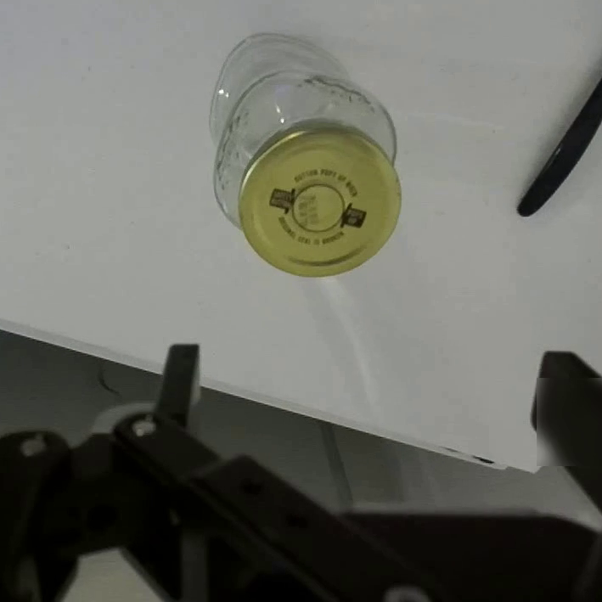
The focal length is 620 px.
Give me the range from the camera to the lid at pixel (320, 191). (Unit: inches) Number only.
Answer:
9.6
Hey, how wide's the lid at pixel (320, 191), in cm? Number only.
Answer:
6.4
